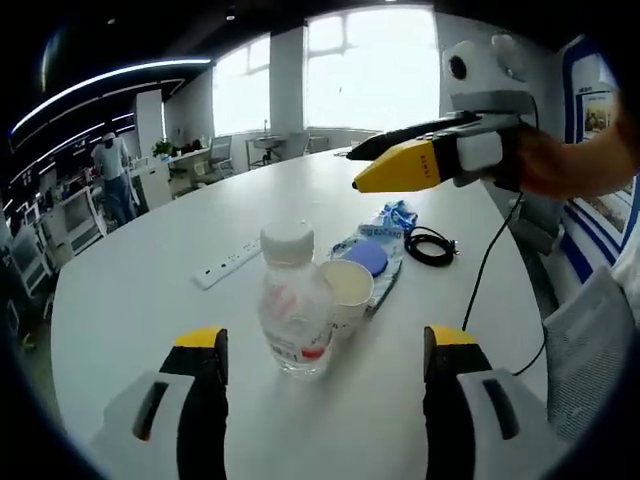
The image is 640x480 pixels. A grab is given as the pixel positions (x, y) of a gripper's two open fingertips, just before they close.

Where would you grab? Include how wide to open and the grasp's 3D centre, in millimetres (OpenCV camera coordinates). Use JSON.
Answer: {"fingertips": [[252, 294], [334, 261]], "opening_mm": 60, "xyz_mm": [-19, 25, 131]}

